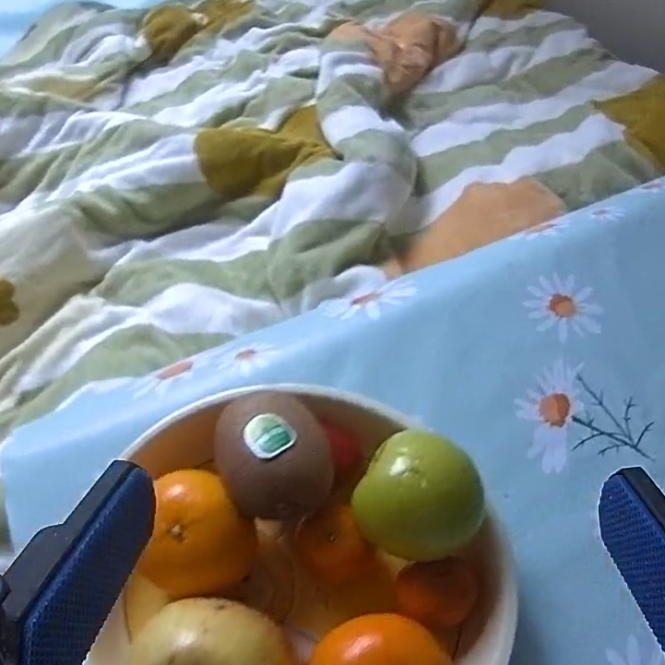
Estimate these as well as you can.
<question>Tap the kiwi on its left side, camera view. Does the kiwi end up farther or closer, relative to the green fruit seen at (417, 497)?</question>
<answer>Closer</answer>
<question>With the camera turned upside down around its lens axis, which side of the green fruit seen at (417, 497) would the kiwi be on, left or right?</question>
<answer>Right</answer>
